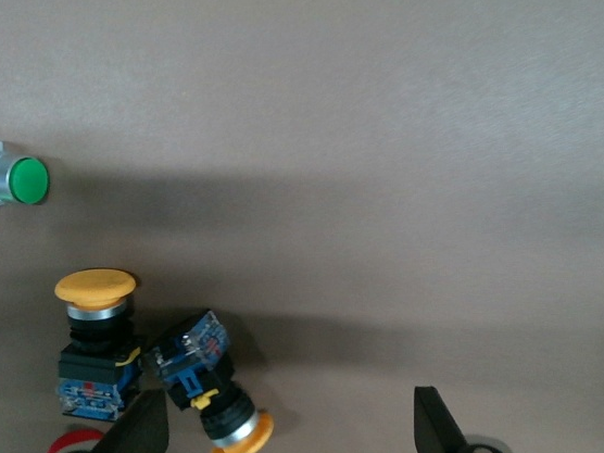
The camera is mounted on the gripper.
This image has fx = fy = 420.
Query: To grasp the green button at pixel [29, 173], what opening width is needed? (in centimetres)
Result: I'd put it at 2.0cm.
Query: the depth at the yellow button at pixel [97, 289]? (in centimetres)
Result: Estimated at 21.4cm.
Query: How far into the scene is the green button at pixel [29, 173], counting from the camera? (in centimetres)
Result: 22.0cm, roughly.
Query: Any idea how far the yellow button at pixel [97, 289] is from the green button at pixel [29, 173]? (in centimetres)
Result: Approximately 7.2cm.
